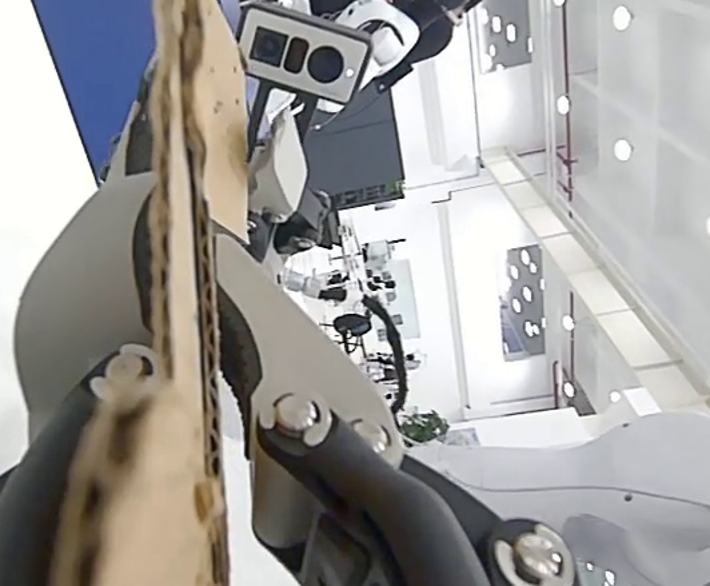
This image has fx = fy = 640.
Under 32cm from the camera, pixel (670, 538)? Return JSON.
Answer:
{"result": false}
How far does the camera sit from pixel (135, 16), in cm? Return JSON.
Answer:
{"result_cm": 92.9}
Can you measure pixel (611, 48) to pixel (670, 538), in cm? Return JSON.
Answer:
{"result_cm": 786.4}
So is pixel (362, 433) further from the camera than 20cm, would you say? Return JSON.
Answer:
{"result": false}
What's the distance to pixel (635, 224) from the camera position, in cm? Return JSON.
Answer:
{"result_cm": 790.0}
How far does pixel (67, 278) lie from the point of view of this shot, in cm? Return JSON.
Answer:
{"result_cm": 10.5}
